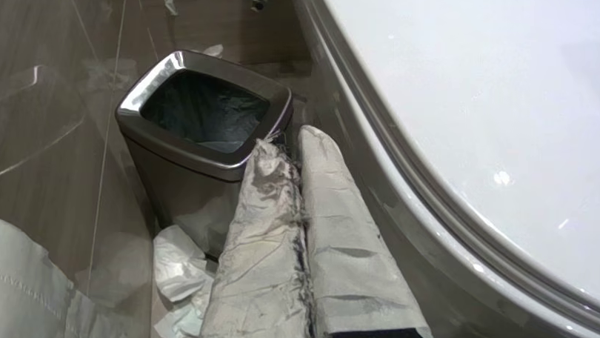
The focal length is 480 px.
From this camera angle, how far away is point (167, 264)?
80.6cm

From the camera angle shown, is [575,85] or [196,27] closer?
[575,85]

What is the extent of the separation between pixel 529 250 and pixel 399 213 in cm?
11.2

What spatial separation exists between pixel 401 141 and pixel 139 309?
469 millimetres

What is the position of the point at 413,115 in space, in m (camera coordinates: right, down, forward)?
(0.102, -0.049, 0.457)

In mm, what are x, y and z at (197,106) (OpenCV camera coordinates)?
(-167, -102, 778)

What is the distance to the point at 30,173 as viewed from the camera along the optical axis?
1.296ft

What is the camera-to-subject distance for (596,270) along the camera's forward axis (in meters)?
0.37

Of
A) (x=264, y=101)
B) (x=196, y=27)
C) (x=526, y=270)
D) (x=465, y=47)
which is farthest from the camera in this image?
(x=196, y=27)

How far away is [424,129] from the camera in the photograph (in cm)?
44.7

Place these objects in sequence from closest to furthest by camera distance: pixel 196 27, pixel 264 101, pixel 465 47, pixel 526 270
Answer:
pixel 526 270, pixel 465 47, pixel 264 101, pixel 196 27

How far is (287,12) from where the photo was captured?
1.06m

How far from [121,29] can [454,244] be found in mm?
693

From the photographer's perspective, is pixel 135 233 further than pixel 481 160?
Yes

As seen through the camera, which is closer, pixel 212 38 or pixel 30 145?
pixel 30 145

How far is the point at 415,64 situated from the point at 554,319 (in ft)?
0.84

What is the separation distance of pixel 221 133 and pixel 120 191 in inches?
7.78

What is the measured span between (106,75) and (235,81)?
193 millimetres

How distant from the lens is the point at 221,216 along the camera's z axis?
703mm

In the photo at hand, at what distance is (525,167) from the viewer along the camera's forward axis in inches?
16.62

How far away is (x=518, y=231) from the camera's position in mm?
387

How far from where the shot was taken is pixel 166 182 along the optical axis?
0.70 m

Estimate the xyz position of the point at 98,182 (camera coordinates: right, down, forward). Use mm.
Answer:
(-252, 17, 584)
